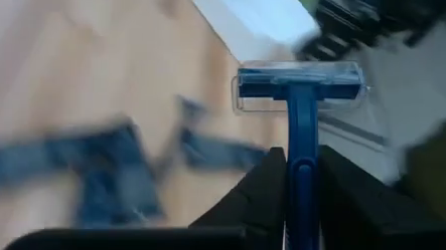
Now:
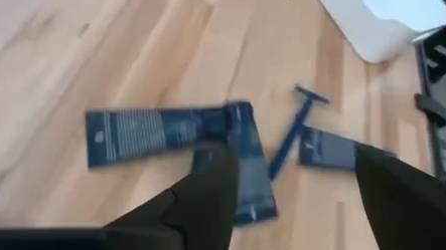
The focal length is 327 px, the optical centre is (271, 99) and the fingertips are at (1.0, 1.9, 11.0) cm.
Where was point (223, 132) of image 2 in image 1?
[106, 149]
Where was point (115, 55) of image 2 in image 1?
out of view
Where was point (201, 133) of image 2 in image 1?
[85, 153]
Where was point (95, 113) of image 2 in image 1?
out of view
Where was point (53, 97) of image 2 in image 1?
out of view
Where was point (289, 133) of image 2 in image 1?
[173, 139]
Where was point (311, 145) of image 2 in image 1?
[192, 147]
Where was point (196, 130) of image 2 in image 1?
[80, 152]
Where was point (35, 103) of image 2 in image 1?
out of view
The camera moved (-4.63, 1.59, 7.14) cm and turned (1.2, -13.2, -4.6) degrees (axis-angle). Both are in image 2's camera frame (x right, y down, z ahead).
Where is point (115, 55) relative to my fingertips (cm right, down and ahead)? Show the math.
Match in image 1: out of view, so can't triangulate
Depth ≈ 28.9 cm
Right of the camera = (x − centre x) × depth / focal length = (115 − 271) × 28.9 / 327 = -13.8 cm
Down from the camera = (y − centre y) × depth / focal length = (55 − 99) × 28.9 / 327 = -3.9 cm
From the fingertips = (right, down, depth) − fingertips = (-13.8, -3.9, 28.9) − (1.0, 1.9, 11.0) = (-14.8, -5.8, 17.9) cm
Would closing now pinch that exact spot? no
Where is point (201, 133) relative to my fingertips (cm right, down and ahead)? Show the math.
Match in image 1: (85, 153)
Lens distortion: small
Corrected for the turn = (85, 153) rotated by (-1.2, 13.2, 4.6) degrees = (171, 144)
Shift in x = 171 − 201 = -30 px
Pixels from centre = 171 − 271 = -100 px
Depth = (focal length × move right − pixels from centre × move ahead) / shift = (327 × (-4.63) − (-100) × 7.14) / (-30) = (-1514.01 − (-714)) / (-30) = -800.01 / (-30) = 26.7 cm
Right of the camera = (x − centre x) × depth / focal length = (201 − 271) × 26.7 / 327 = -5.7 cm
Down from the camera = (y − centre y) × depth / focal length = (133 − 99) × 26.7 / 327 = 2.8 cm
From the fingertips = (right, down, depth) − fingertips = (-5.7, 2.8, 26.7) − (1.0, 1.9, 11.0) = (-6.7, 0.9, 15.7) cm
Would closing now pinch that exact spot? no
